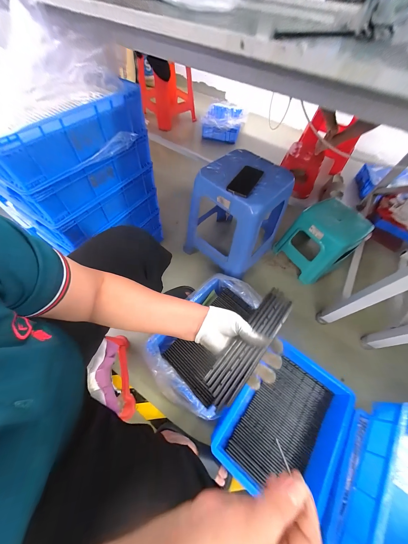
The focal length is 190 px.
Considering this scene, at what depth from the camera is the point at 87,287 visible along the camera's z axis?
0.964ft

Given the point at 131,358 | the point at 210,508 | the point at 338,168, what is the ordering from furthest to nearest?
the point at 338,168, the point at 131,358, the point at 210,508

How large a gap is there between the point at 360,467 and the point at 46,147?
114.7cm

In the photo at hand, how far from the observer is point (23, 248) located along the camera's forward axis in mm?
196

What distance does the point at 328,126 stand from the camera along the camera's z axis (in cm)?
102.7

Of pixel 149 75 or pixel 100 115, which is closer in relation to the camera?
pixel 100 115

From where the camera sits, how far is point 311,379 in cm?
70.3

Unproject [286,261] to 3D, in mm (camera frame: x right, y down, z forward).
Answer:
(443, -58, 1004)

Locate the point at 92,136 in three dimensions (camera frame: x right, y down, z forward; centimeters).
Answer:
(-28.3, -34.4, 47.5)

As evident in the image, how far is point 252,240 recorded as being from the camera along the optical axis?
0.717 metres

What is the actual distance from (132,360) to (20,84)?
2.811ft

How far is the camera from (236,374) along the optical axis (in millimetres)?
303

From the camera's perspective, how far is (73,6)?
401mm

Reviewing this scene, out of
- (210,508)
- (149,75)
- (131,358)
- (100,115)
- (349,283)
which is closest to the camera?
(210,508)

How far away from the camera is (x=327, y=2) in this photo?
0.394 m

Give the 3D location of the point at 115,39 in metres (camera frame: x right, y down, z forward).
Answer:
(-0.249, -0.652, 0.527)

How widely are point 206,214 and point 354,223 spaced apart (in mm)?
645

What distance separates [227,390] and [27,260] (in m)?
0.314

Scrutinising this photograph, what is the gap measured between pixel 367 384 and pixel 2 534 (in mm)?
1058

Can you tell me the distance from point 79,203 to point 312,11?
0.723 m

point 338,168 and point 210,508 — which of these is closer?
point 210,508

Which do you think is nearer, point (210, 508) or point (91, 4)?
point (210, 508)

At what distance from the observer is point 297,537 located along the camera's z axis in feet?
0.543
